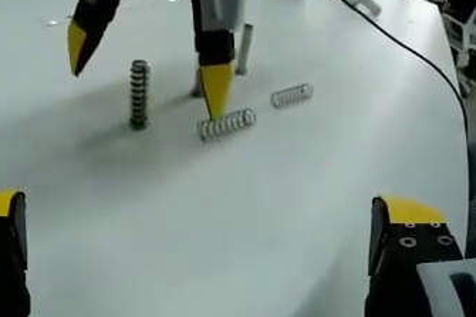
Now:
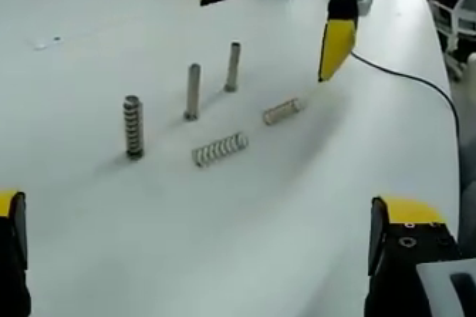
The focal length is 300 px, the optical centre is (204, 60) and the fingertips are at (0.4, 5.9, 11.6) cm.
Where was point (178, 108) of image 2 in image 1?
[185, 84]
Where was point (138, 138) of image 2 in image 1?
[143, 106]
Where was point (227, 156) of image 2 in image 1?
[233, 133]
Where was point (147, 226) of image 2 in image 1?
[146, 196]
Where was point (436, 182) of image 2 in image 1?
[444, 178]
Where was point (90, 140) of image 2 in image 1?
[93, 110]
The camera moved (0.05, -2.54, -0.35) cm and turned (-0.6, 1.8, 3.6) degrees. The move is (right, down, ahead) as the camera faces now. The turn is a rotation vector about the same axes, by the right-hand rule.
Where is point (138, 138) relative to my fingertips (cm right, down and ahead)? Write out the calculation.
Match in image 1: (143, 106)
Lens distortion: small
Without the rotation = (143, 106) rotated by (0.6, -1.8, -3.6) degrees = (136, 107)
Parallax in y = 107 - 138 = -31 px
Pixels from centre = 107 - 60 = 47 px
Depth = (focal length · move down - pixels from centre · move ahead) / parallax = (300 · (-2.54) - 47 · (-0.35)) / (-31) = (-762 - (-16.45)) / (-31) = -745.55 / (-31) = 24.0 cm
Right of the camera ≈ -5.5 cm
Down from the camera ≈ 6.5 cm
Offset = (right, down, depth) - fingertips = (-5.5, 6.5, 24.0) - (0.4, 5.9, 11.6) = (-5.9, 0.6, 12.4) cm
Would closing now pinch that exact spot? no
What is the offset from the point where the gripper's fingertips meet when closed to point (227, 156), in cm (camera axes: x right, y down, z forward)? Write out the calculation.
Match in image 1: (233, 133)
Lens distortion: small
Without the rotation = (233, 133) rotated by (0.6, -1.8, -3.6) degrees = (228, 128)
Parallax in y = 128 - 156 = -28 px
Pixels from centre = 128 - 60 = 68 px
Depth = (focal length · move down - pixels from centre · move ahead) / parallax = (300 · (-2.54) - 68 · (-0.35)) / (-28) = (-762 - (-23.8)) / (-28) = -738.2 / (-28) = 26.4 cm
Right of the camera ≈ 2.1 cm
Down from the camera ≈ 8.8 cm
Offset = (right, down, depth) - fingertips = (2.1, 8.8, 26.4) - (0.4, 5.9, 11.6) = (1.7, 2.9, 14.8) cm
Would closing now pinch that exact spot? no
